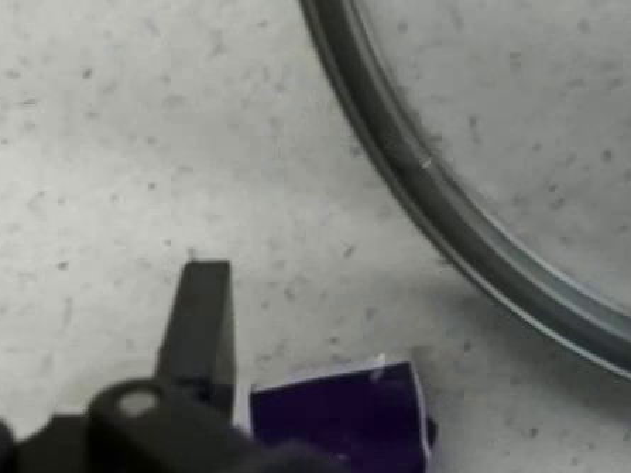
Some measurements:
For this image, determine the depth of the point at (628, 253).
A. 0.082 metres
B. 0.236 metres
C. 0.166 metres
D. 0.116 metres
B
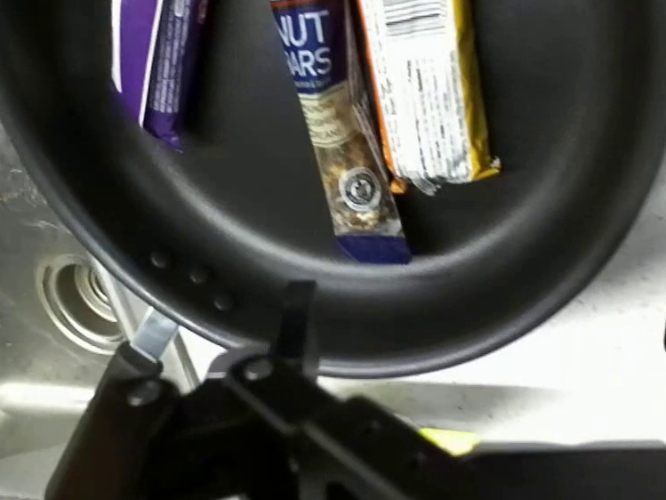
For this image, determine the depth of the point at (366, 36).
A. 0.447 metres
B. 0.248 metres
B
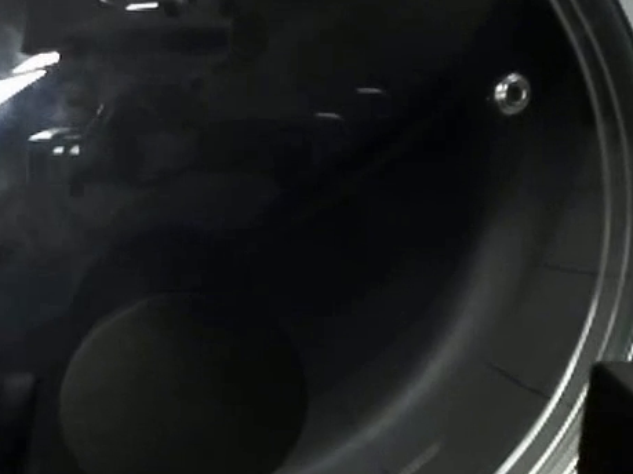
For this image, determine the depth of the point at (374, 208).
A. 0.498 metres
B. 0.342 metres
B
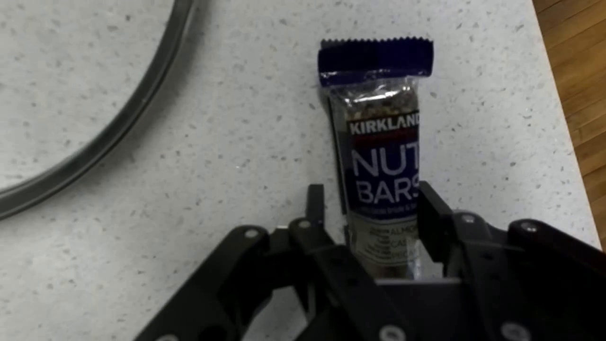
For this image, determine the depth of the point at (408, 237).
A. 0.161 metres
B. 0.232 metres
A
